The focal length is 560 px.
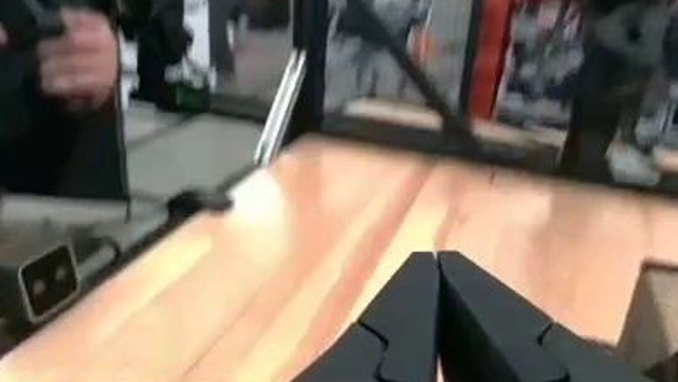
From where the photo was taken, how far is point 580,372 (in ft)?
0.19

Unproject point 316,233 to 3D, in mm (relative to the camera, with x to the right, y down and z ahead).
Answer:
(-19, 38, 516)

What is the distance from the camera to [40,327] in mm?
382

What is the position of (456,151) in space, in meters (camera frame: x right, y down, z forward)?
(0.148, -0.049, 0.692)

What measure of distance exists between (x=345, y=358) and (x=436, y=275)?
3.0 cm

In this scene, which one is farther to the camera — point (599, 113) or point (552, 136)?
point (552, 136)

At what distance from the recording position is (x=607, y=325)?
40.6 cm

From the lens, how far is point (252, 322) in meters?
0.40

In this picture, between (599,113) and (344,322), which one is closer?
(344,322)

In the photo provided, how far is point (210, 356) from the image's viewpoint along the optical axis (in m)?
0.37

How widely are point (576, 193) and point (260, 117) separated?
0.42m

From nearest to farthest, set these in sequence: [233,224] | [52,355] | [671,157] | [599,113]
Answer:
[52,355], [233,224], [599,113], [671,157]

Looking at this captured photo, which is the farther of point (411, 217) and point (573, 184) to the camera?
point (573, 184)

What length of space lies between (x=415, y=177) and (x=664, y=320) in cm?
37.6

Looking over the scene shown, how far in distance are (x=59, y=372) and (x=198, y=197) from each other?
235 mm

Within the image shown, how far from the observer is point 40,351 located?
14.37 inches

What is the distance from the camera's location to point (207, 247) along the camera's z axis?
487 millimetres

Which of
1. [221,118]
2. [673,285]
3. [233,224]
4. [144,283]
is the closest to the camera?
[673,285]

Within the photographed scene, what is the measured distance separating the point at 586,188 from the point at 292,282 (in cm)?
38.4

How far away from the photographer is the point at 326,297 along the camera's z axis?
1.404 ft

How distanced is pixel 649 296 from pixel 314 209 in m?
0.33

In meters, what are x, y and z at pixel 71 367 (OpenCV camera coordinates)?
(-0.161, 0.106, 0.353)

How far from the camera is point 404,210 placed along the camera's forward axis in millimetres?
564
